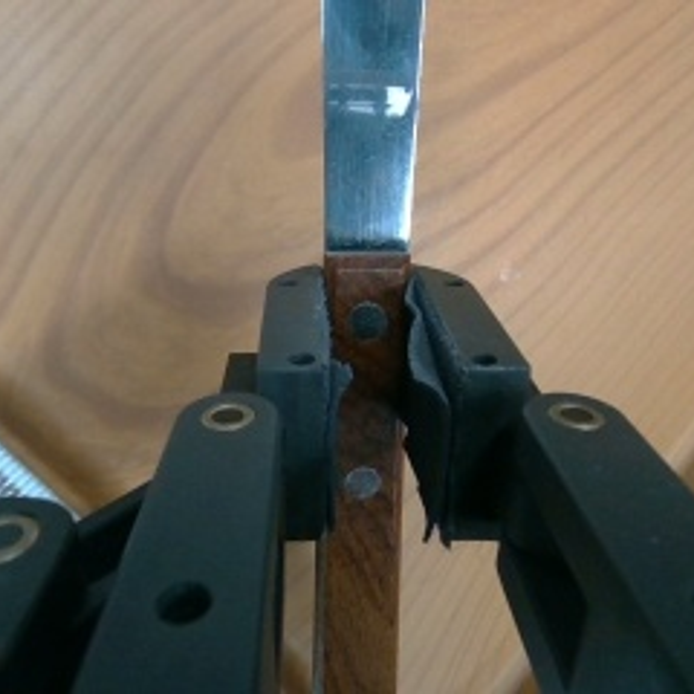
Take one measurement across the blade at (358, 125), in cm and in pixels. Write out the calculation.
True size ~ 1.3 cm
Opposite edges: (325, 125), (414, 125)
Size in pixels = 414 - 325 = 89 px
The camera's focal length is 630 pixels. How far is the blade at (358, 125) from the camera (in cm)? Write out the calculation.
Depth = focal length * true size / size in pixels = 630 * 1.3 / 89 = 9.2 cm
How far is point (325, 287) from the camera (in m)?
0.098
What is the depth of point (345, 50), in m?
0.089
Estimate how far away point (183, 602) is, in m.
0.053
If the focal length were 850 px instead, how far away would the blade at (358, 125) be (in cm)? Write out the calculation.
Depth = focal length * true size / size in pixels = 850 * 1.3 / 89 = 12.4 cm
